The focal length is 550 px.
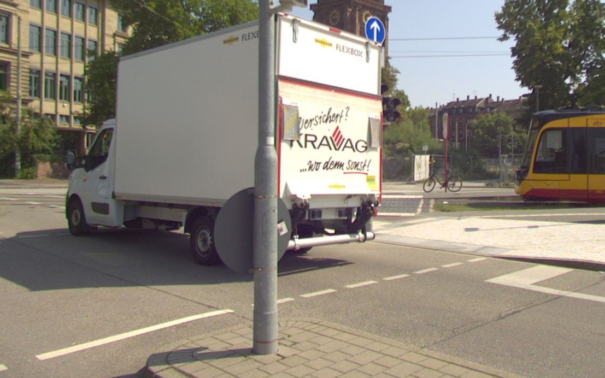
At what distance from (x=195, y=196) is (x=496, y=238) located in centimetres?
581

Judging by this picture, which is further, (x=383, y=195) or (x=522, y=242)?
(x=522, y=242)

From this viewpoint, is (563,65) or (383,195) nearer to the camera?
(383,195)

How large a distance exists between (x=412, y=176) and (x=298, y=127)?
2090mm

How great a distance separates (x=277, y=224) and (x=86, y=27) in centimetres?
6243

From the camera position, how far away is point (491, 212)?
1513 cm

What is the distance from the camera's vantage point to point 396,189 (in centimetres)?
738

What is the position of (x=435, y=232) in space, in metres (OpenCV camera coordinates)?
(2.80, 0.90, 11.28)

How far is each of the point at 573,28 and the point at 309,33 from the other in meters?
45.1

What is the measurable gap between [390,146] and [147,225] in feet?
15.8

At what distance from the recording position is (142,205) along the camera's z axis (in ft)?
31.5

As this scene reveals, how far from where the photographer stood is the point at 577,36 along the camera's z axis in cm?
4362

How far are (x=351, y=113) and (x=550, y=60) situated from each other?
40198mm

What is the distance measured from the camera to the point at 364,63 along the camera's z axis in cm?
704

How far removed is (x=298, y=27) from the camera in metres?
6.39

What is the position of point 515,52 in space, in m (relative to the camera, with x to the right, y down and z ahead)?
(19.11, -11.87, 46.41)

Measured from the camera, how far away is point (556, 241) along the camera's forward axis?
9.60 m

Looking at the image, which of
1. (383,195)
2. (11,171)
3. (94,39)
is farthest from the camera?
(94,39)

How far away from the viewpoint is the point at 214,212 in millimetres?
7623

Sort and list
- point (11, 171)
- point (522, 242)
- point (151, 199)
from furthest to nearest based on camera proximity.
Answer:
point (11, 171) > point (522, 242) > point (151, 199)

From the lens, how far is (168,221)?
946 centimetres

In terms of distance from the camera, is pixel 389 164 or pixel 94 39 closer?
pixel 389 164

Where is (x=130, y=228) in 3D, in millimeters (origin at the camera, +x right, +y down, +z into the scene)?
(-2804, 615, 9480)
